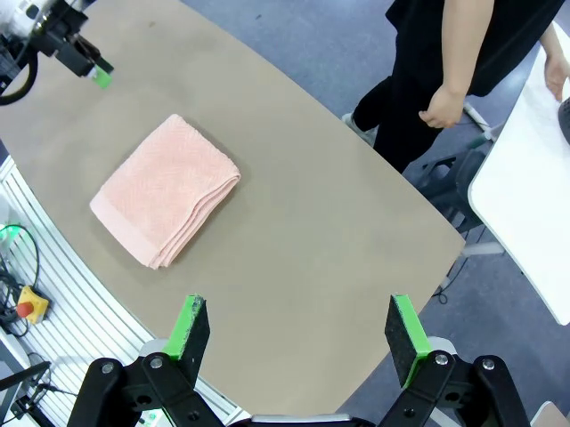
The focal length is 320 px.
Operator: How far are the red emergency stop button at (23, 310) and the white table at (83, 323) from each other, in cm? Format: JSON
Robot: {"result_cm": 17.2}
